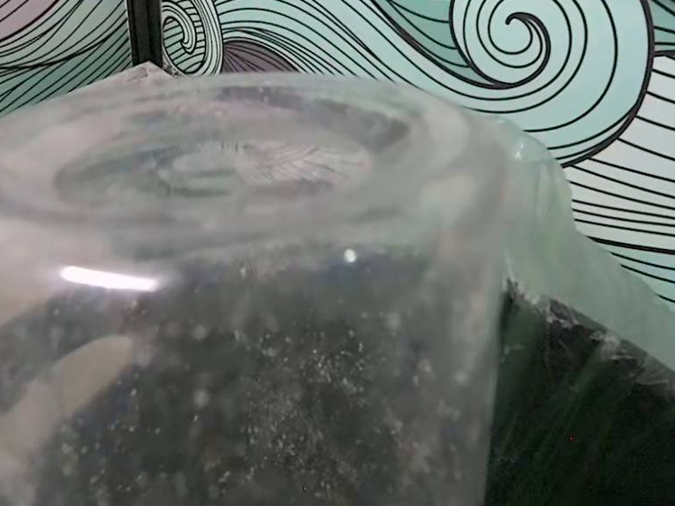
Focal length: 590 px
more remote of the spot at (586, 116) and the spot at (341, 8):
the spot at (341, 8)
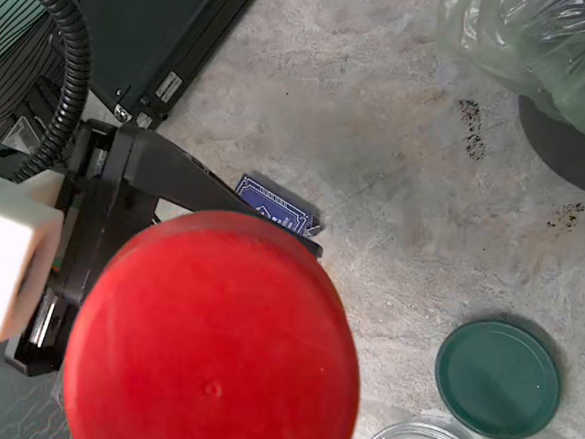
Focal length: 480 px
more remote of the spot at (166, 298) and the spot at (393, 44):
the spot at (393, 44)
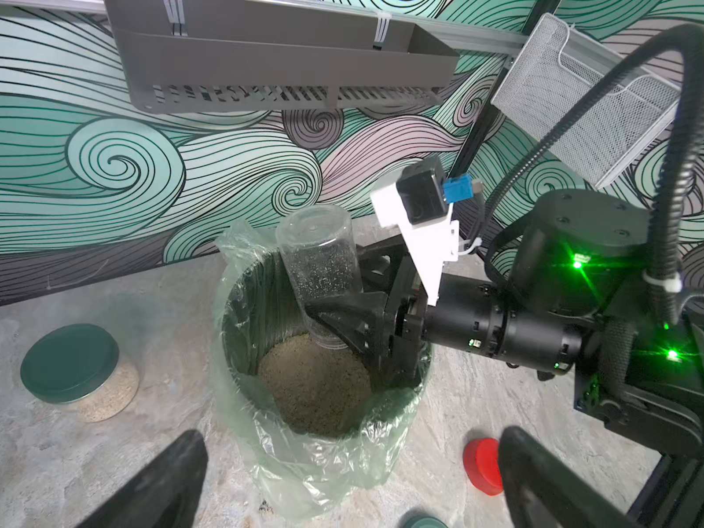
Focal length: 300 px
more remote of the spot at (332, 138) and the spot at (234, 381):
the spot at (332, 138)
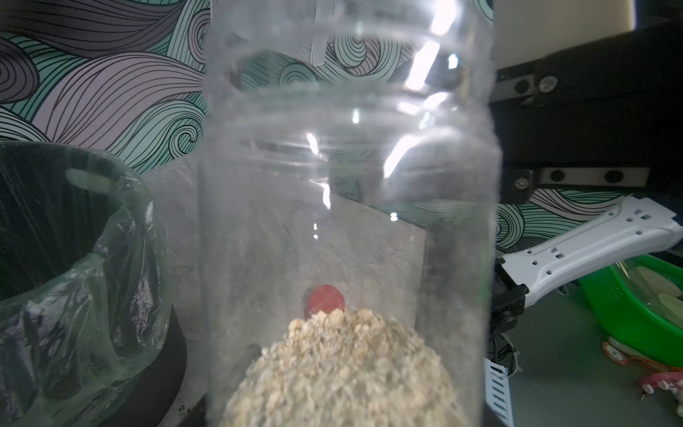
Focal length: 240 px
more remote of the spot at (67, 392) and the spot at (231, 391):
the spot at (231, 391)
